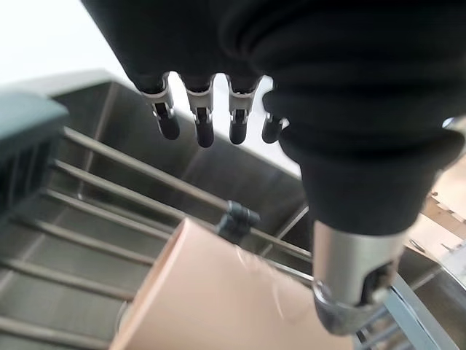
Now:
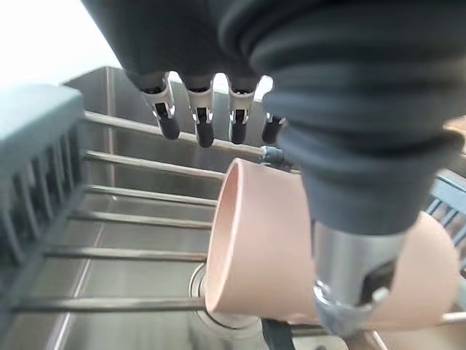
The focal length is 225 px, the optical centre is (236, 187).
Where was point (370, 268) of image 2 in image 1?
on the gripper
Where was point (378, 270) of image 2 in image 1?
on the gripper
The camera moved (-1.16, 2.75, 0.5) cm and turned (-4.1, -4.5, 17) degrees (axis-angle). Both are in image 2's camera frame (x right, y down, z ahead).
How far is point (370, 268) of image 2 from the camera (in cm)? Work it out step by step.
Same point in image 1: it moves with the camera, so can't triangulate
Depth by eye ≈ 6.6 cm
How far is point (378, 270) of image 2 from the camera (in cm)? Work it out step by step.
Same point in image 1: it moves with the camera, so can't triangulate
Depth by eye ≈ 6.6 cm
